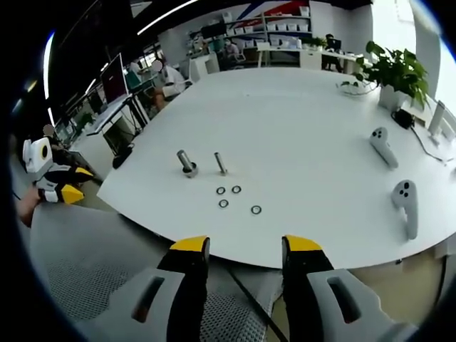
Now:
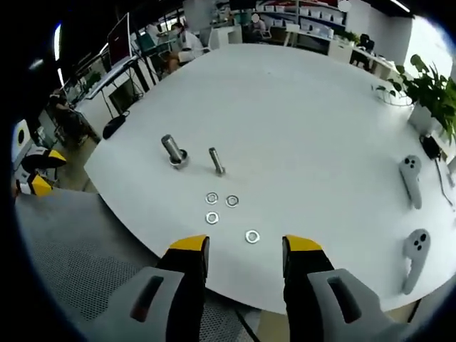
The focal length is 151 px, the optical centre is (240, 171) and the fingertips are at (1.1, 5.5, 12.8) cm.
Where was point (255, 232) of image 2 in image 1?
[258, 206]
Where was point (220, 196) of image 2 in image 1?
[227, 188]
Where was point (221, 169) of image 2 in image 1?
[224, 170]
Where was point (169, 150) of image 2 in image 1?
[183, 162]
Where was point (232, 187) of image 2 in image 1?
[235, 181]
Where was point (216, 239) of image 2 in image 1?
[228, 218]
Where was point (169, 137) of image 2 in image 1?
[183, 151]
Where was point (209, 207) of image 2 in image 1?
[219, 197]
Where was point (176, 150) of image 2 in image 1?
[188, 162]
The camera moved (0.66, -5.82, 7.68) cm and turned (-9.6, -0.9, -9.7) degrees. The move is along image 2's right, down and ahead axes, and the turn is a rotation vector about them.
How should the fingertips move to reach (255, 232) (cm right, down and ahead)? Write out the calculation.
Match in image 1: (258, 206)
Lens distortion: too large to triangulate
Depth by eye ≈ 19.3 cm
Right of the camera ≈ 2.1 cm
Down from the camera ≈ 8.3 cm
From the fingertips = (right, down, depth) - fingertips = (2.1, 8.3, 19.3) - (1.1, 5.5, 12.8) = (1.0, 2.8, 6.5) cm
If I closed now, would that point be between the fingertips? no
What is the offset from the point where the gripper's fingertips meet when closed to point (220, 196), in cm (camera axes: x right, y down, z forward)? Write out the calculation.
Match in image 1: (227, 188)
Lens distortion: small
With the camera's turn undone = (227, 188) rotated by (9.6, 0.9, 9.7) degrees = (229, 161)
Parallax in y = 161 - 196 = -35 px
Pixels from centre = 161 - 171 = -10 px
Depth = (focal length * move down - pixels from centre * move ahead) / parallax = (151 * (-5.82) - (-10) * 7.68) / (-35) = (-878.82 - (-76.8)) / (-35) = -802.02 / (-35) = 22.9 cm
Right of the camera = (x - centre x) * depth / focal length = (220 - 240) * 22.9 / 151 = -3.0 cm
Down from the camera = (y - centre y) * depth / focal length = (196 - 171) * 22.9 / 151 = 3.8 cm
From the fingertips = (right, down, depth) - fingertips = (-3.0, 3.8, 22.9) - (1.1, 5.5, 12.8) = (-4.1, -1.7, 10.1) cm
If I closed now, would that point be between the fingertips? no
